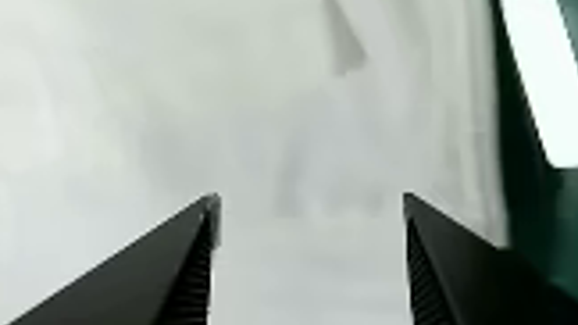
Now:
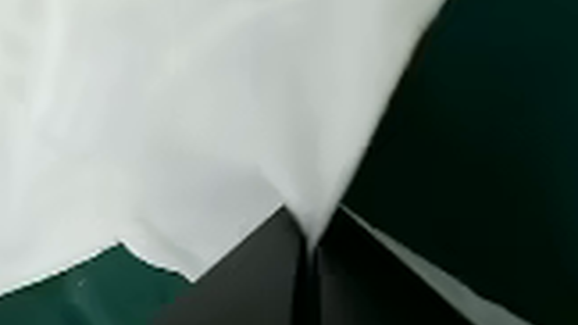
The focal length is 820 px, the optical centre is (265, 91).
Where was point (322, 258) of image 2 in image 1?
on the gripper
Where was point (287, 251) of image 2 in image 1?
on the gripper
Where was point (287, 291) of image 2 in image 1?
on the gripper
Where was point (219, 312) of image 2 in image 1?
on the gripper
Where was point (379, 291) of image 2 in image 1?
on the gripper
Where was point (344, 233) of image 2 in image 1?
on the gripper
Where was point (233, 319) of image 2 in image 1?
on the gripper
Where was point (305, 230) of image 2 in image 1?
on the gripper
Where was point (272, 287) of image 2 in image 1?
on the gripper
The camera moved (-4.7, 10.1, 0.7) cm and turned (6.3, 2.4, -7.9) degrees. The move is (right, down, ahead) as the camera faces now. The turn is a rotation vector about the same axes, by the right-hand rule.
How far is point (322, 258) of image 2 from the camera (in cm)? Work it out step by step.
In image 1: it moves with the camera, so can't triangulate
Depth ≈ 13.7 cm
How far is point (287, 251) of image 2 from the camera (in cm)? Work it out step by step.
In image 1: it moves with the camera, so can't triangulate
Depth ≈ 13.7 cm
